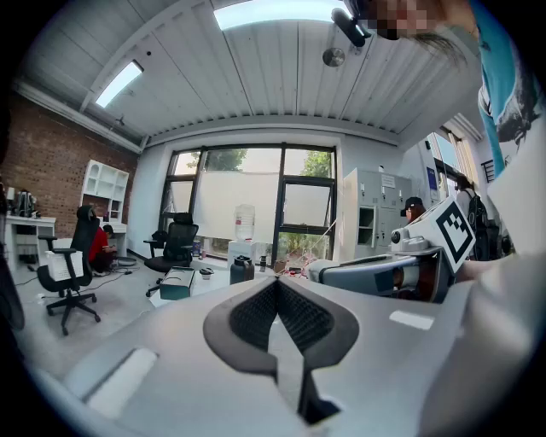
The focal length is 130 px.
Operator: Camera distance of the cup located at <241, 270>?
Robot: The depth is 61.3 centimeters.
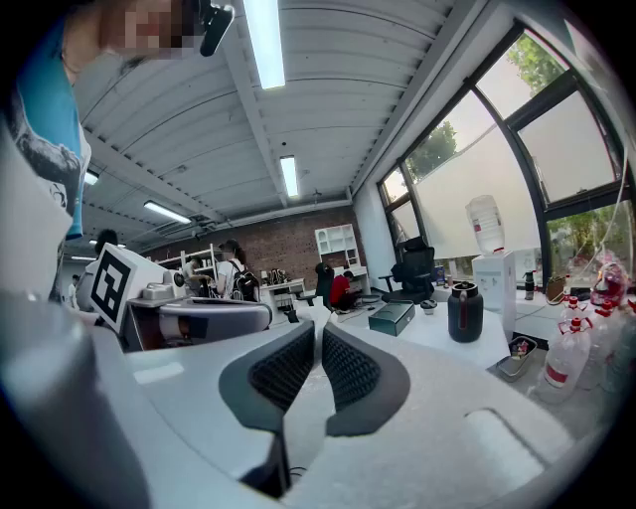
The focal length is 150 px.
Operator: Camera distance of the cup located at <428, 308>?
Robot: The depth is 62.6 centimeters.
